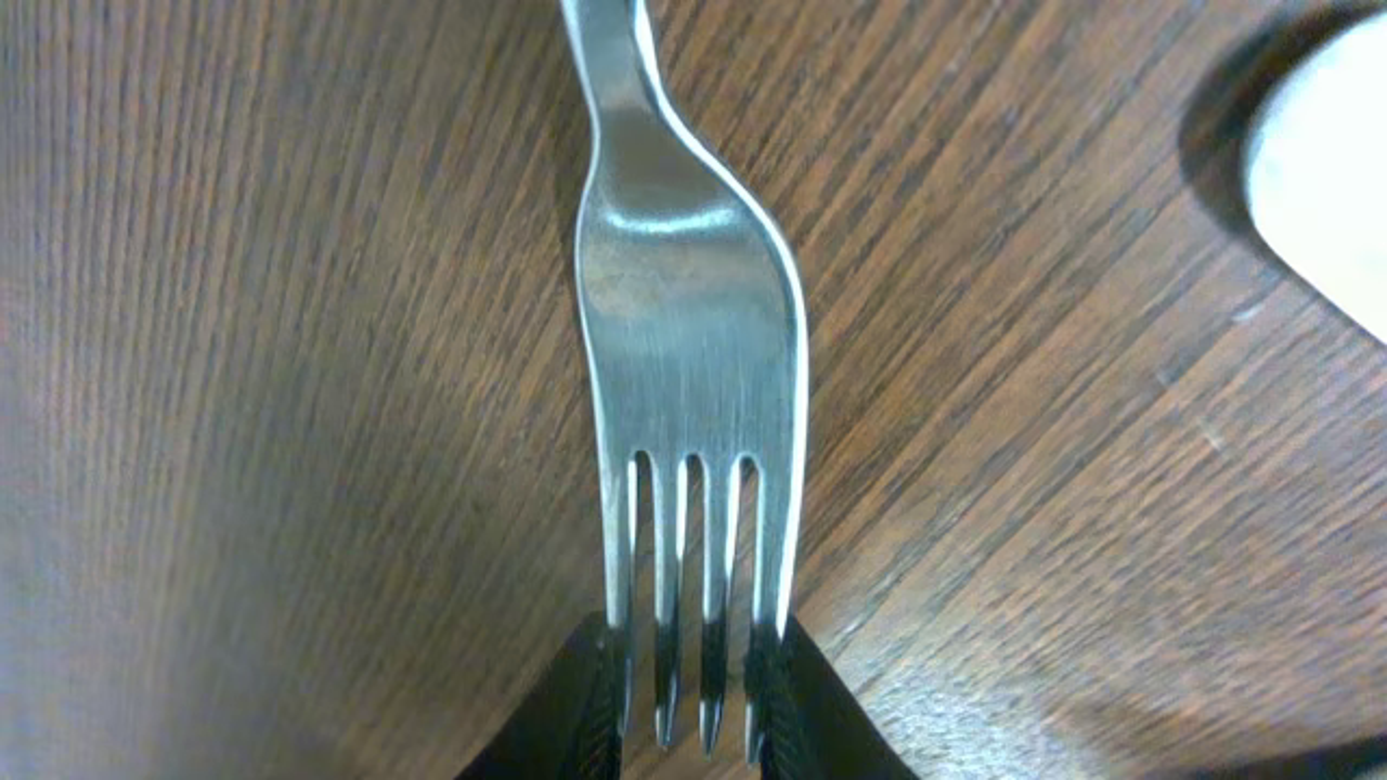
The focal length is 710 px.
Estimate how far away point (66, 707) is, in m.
0.164
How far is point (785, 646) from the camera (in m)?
0.080
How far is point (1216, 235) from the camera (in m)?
0.063
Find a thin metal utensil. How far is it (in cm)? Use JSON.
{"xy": [690, 302], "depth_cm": 7.9}
